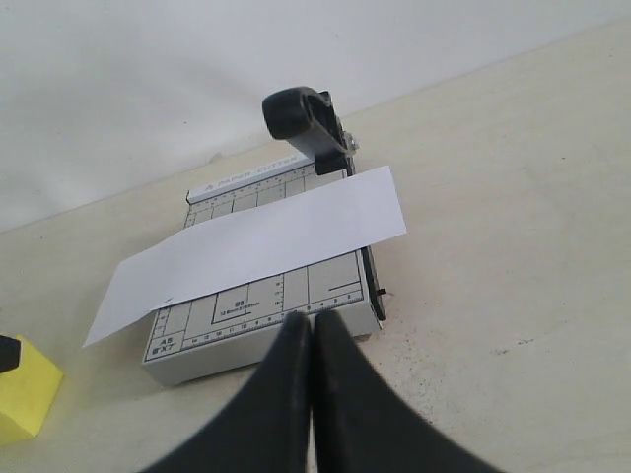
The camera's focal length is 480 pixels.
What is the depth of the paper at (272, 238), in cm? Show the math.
Real size ≈ 27.9 cm
Opposite edges: (104, 298), (396, 195)
Size in pixels = sqrt((396 - 104)^2 + (298 - 195)^2) = 310 px
Distance from the camera = focal length * real size / size in pixels = 480 * 27.9 / 310 = 43.2 cm
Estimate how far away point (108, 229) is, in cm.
62.9
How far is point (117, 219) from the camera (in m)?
0.64
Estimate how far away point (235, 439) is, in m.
0.07
